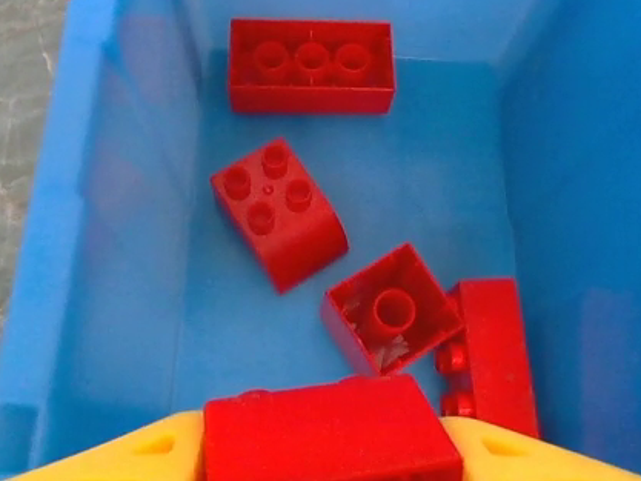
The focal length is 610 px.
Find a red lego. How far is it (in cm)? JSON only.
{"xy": [289, 65], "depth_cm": 23.4}
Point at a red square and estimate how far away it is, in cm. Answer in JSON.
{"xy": [388, 314], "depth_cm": 19.2}
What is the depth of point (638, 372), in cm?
15.0
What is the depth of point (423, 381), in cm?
21.5
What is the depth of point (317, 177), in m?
0.242
